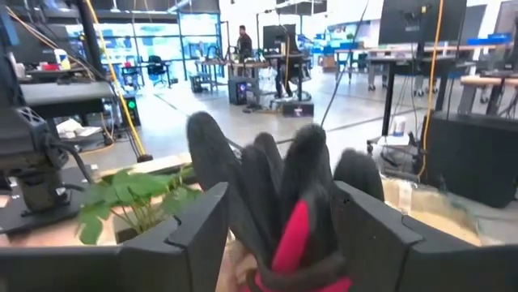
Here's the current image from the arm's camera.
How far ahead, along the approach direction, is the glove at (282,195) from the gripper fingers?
5.3 cm.

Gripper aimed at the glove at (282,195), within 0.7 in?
No.

